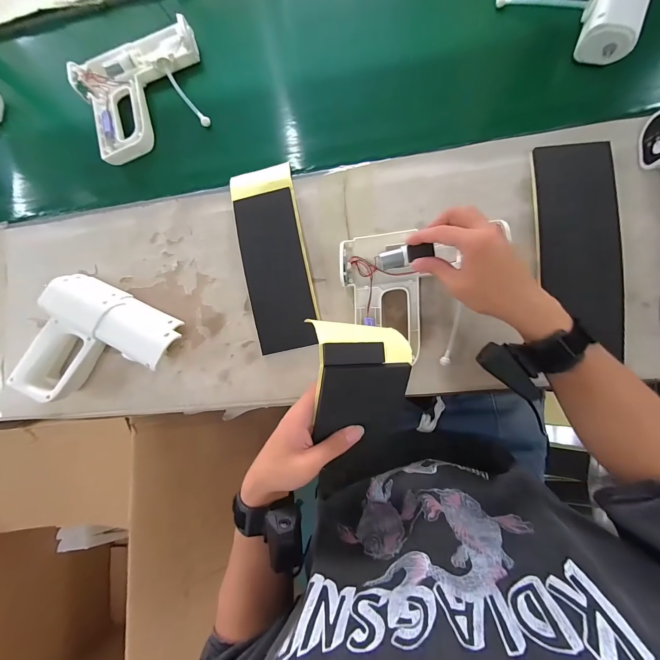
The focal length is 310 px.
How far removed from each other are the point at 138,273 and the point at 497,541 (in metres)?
0.60

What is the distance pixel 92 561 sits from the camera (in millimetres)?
806

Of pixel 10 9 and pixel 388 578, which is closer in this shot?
pixel 388 578

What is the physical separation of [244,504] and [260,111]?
2.023ft

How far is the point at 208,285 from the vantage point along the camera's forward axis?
485mm

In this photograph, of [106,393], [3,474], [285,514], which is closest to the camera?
[285,514]

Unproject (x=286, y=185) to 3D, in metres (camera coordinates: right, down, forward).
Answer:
(-0.066, -0.219, 0.469)

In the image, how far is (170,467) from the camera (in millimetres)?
510

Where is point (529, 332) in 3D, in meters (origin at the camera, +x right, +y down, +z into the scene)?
(0.198, 0.002, 0.308)

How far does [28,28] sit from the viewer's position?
613mm

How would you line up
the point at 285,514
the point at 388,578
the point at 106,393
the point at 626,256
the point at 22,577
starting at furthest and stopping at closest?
the point at 22,577 → the point at 106,393 → the point at 626,256 → the point at 285,514 → the point at 388,578

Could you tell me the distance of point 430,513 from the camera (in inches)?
12.94

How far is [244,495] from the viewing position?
0.32 meters

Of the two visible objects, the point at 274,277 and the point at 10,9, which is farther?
the point at 10,9

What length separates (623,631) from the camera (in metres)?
0.18

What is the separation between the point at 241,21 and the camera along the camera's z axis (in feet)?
2.00

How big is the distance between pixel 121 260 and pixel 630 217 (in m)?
0.74

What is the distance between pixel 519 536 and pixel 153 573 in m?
0.53

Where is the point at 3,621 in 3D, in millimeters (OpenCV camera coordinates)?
(-699, 624, 662)

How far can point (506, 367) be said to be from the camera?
12.96 inches

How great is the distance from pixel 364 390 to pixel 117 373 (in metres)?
0.41

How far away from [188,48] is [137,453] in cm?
66.2
